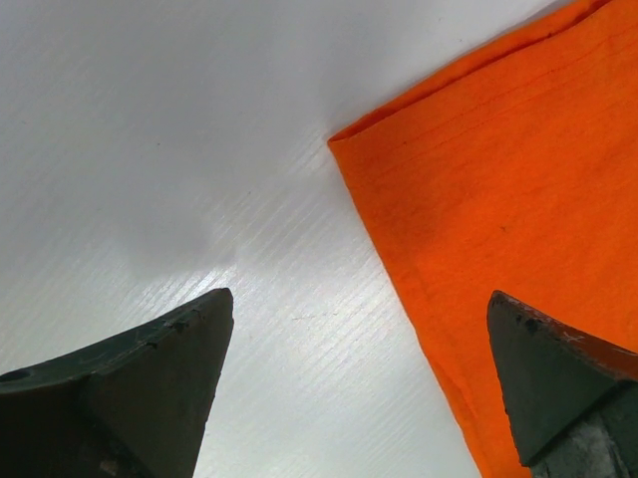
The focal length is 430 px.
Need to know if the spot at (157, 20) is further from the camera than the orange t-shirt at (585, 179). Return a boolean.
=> False
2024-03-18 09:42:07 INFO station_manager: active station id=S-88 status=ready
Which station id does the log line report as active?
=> The active station id is S-88.
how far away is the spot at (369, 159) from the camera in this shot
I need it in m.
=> 0.17 m.
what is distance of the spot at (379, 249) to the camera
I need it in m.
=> 0.19 m.
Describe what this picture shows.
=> A piece of bright orange fabric lies on a smooth pale grey surface, with two dark gripper fingers reaching in from the bottom of the view.
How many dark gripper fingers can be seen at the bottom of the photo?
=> Two dark gripper fingers can be seen.
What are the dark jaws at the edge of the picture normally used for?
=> Gripping and picking up objects.
